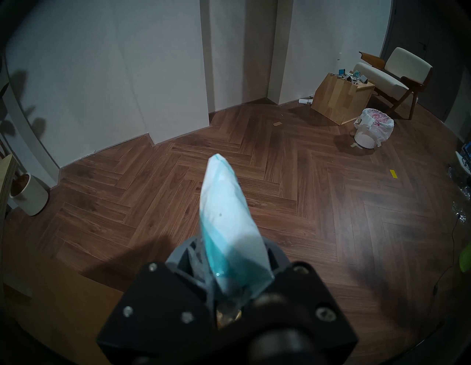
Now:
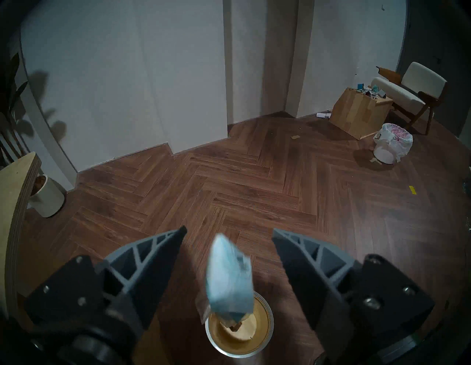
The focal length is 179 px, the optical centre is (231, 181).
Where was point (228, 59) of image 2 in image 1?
[207, 46]
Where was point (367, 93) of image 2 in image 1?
[348, 78]
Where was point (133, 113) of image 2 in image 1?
[111, 104]
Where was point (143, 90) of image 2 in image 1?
[120, 81]
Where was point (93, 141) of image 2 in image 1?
[72, 136]
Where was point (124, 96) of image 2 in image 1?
[101, 87]
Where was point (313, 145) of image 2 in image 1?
[294, 131]
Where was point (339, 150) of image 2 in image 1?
[320, 136]
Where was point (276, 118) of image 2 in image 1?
[258, 105]
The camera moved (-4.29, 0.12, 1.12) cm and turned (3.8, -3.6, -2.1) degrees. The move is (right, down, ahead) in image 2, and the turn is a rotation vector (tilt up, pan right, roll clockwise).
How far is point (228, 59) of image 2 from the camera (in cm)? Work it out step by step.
Same point in image 1: (207, 46)
Lens distortion: too large to triangulate
Depth by eye ≈ 132.7 cm
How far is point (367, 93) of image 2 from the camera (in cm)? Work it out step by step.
Same point in image 1: (348, 78)
Lens distortion: too large to triangulate
Depth by eye ≈ 133.8 cm
